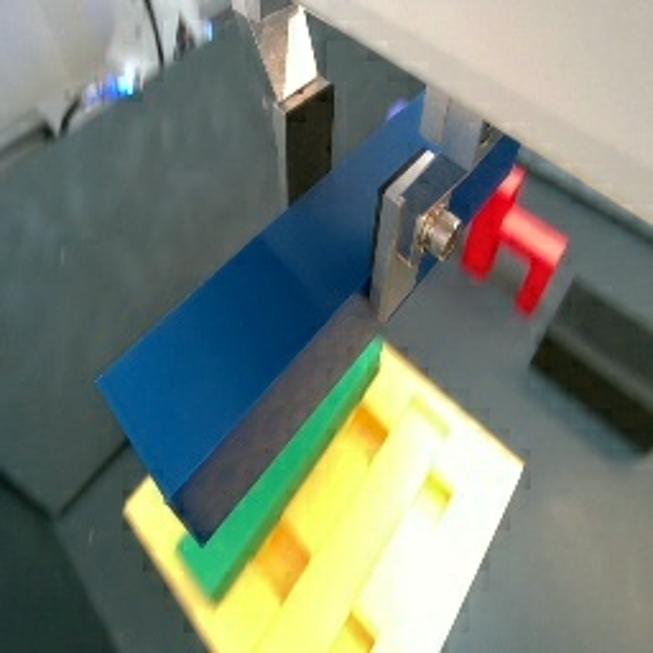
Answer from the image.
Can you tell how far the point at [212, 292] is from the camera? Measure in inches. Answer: Around 5.3 in
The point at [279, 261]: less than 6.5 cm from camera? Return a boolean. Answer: False
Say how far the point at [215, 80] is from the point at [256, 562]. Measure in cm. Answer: Around 36.3 cm
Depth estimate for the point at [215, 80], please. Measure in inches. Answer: Around 16.8 in
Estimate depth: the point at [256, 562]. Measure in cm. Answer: Around 31.6 cm
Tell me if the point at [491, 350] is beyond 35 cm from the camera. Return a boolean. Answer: True
